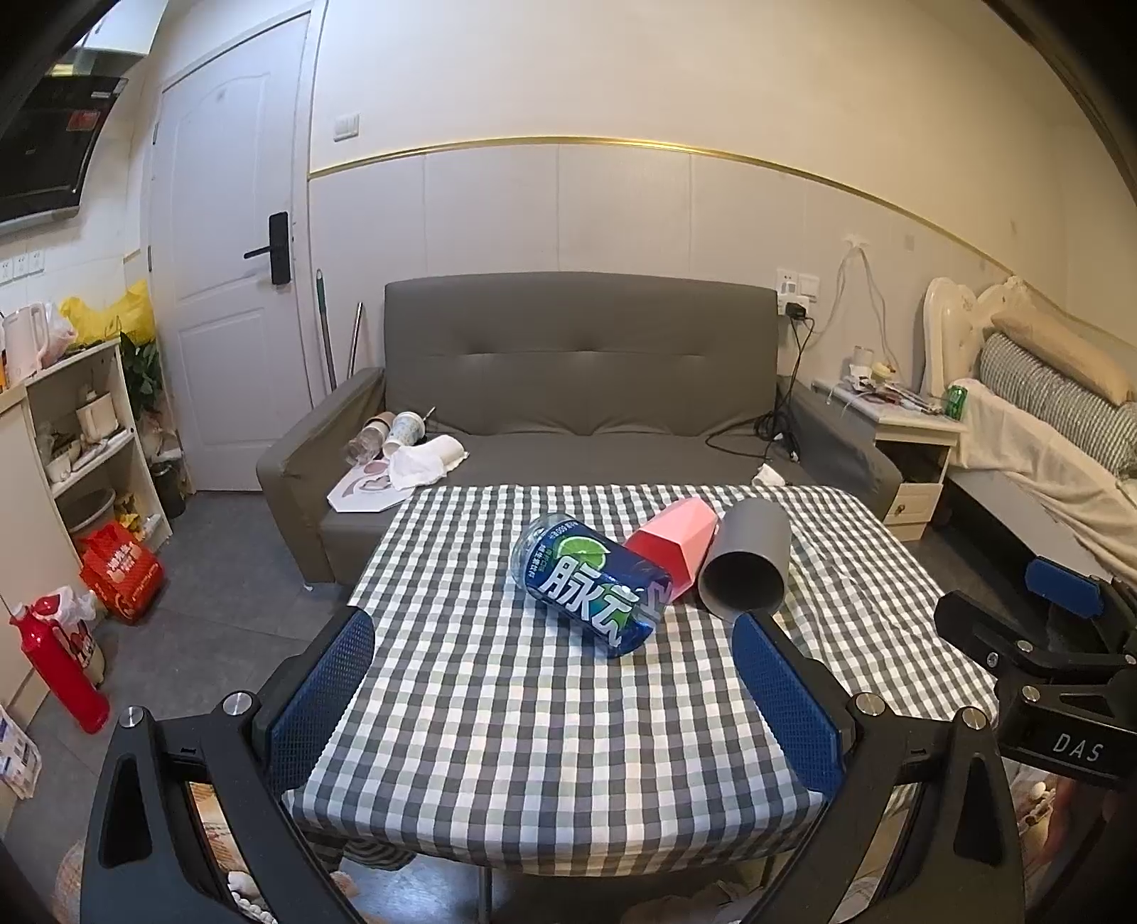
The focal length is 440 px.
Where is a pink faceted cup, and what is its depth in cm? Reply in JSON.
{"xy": [672, 541], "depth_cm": 32.2}
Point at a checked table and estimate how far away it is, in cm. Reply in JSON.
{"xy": [534, 718], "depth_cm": 25.1}
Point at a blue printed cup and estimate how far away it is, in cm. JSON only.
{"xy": [592, 583], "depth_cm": 28.7}
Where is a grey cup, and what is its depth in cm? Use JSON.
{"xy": [747, 569], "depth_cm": 36.2}
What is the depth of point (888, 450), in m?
1.20
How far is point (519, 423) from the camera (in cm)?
122.6
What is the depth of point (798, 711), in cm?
7.1
